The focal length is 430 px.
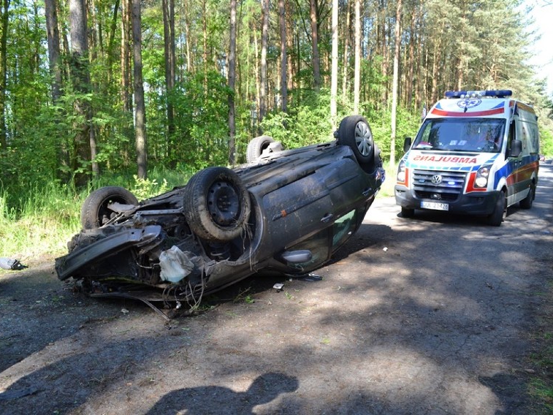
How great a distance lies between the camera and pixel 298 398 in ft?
9.52

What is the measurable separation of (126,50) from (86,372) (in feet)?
77.2

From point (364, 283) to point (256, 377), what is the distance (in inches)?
102

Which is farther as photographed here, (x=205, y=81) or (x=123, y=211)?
(x=205, y=81)

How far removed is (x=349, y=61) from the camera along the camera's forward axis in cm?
3262

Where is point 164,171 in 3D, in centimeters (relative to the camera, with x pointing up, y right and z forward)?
(146, -452, 1720)

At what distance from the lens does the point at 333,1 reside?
17.1 metres

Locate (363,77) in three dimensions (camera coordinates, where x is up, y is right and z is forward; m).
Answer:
(9.50, 6.33, 31.29)

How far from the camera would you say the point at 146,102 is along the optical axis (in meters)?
25.7

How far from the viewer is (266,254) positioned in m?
4.74

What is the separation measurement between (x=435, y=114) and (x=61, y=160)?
8931 mm

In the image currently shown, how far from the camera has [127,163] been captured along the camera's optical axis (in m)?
21.5

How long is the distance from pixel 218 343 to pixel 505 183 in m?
7.78

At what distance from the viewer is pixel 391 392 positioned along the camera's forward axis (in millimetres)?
2985

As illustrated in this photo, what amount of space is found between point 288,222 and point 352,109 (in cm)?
1640

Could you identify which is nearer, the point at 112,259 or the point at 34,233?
the point at 112,259

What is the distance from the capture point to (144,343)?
3.75 m

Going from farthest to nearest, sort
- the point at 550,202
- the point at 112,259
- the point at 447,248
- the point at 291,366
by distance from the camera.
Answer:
the point at 550,202, the point at 447,248, the point at 112,259, the point at 291,366

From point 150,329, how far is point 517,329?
349 cm

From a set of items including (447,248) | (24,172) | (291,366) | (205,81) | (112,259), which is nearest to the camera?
(291,366)

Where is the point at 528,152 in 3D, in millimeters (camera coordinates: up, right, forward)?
(1415, 6462, 11099)

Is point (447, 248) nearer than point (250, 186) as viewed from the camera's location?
No

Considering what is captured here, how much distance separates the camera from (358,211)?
6.47 metres
